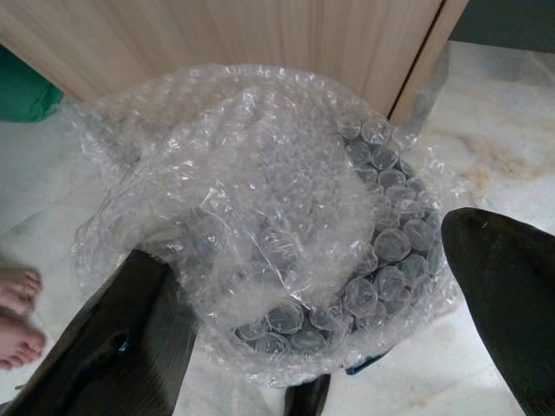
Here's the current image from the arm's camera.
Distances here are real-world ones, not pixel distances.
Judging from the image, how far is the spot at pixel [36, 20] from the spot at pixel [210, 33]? My estimate is 21.5 cm.
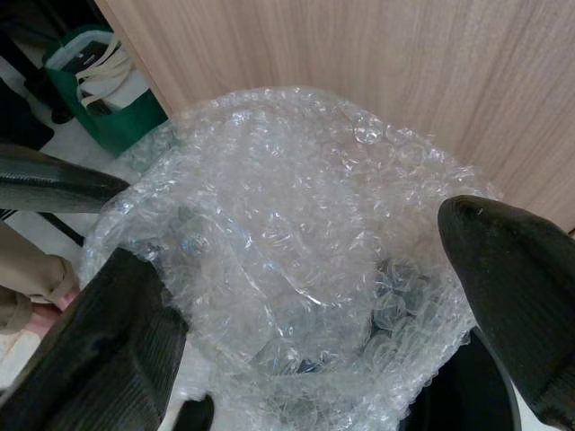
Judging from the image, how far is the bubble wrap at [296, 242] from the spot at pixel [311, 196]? My estimate is 1.6 cm.
